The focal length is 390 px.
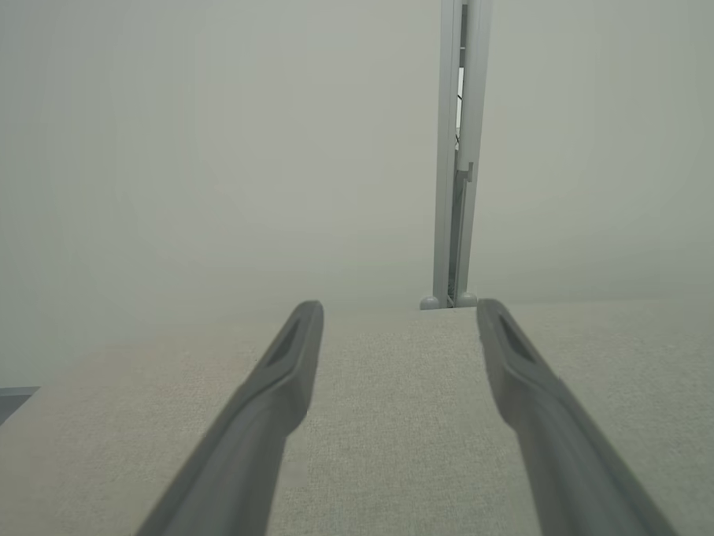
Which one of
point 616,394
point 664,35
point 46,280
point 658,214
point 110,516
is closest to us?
point 110,516

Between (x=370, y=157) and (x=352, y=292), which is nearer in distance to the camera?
(x=370, y=157)

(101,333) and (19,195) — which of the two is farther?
(101,333)

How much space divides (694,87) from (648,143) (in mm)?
115

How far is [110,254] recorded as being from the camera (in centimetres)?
77.7

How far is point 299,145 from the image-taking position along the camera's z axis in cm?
68.0

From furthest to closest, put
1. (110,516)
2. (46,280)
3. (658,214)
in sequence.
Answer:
1. (46,280)
2. (658,214)
3. (110,516)

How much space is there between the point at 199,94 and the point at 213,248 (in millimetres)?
264

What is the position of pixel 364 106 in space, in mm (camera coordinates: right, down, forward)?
(13, -266, 650)

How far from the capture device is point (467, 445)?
10.67 inches

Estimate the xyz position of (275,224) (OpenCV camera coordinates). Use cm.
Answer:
(-14.8, -7.9, 73.7)

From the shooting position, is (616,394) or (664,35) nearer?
(616,394)

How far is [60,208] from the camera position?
744mm

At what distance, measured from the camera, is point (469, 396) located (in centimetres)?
31.8

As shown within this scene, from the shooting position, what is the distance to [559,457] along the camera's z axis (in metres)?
0.059

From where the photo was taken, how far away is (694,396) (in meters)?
0.286

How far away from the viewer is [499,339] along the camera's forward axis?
86mm

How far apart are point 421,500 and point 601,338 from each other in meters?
0.277

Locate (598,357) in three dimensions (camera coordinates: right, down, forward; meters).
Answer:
(0.240, 0.089, 0.350)

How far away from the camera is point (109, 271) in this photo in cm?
79.1

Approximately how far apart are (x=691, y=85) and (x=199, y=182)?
2.892 feet

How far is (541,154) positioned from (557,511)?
0.727 metres

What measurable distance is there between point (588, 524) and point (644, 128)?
2.673ft
